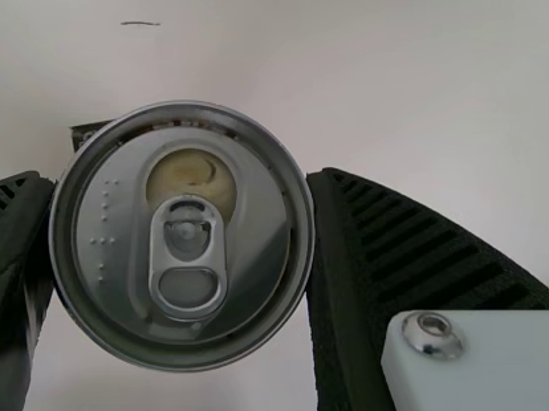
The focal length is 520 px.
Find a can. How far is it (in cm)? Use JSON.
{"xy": [182, 226], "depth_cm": 10.5}
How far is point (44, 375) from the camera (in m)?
0.278
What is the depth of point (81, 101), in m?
0.301
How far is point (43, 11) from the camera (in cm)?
30.1
